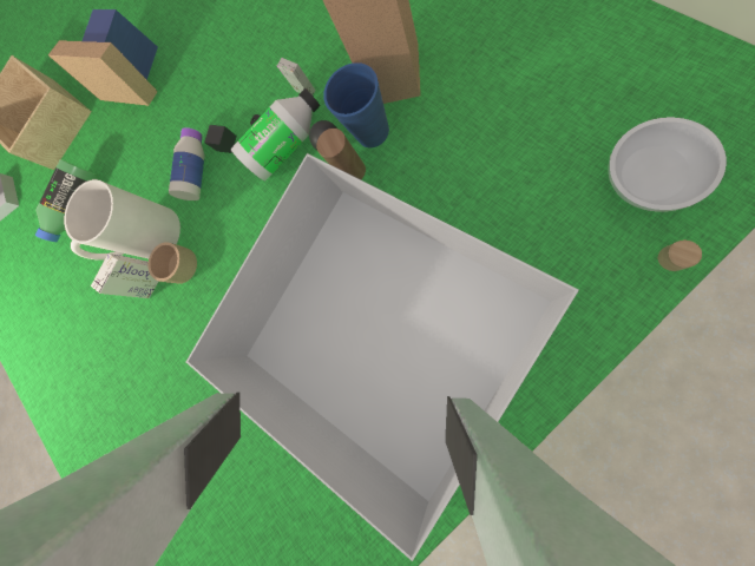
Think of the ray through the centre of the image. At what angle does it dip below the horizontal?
approximately 72°
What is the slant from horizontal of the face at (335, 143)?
approximately 0°
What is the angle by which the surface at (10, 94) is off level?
approximately 90°
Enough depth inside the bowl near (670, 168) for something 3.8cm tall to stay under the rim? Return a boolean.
false
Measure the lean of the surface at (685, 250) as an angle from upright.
approximately 90°
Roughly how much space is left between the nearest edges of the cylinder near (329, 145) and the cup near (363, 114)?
approximately 1.1cm
